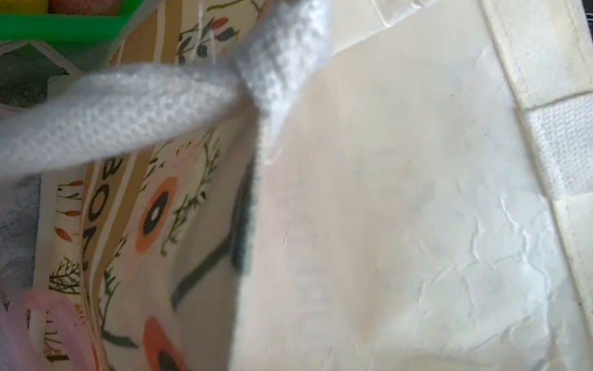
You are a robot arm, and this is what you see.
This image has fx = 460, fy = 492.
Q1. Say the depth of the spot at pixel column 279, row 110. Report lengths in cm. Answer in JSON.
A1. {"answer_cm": 8.0}

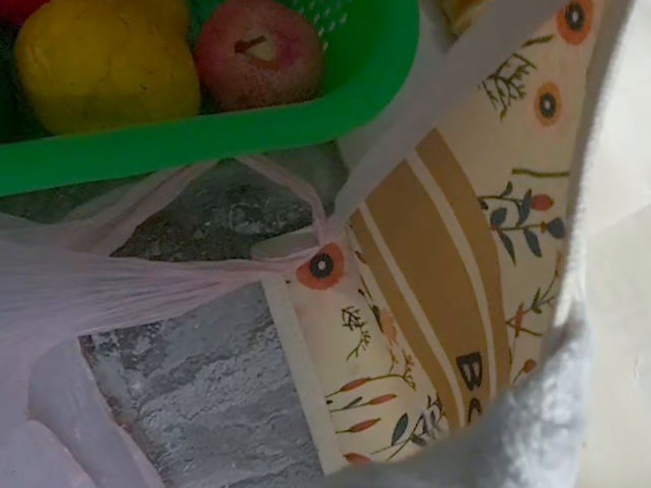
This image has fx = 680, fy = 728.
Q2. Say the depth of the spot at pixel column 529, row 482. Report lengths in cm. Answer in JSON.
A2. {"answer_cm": 9.3}

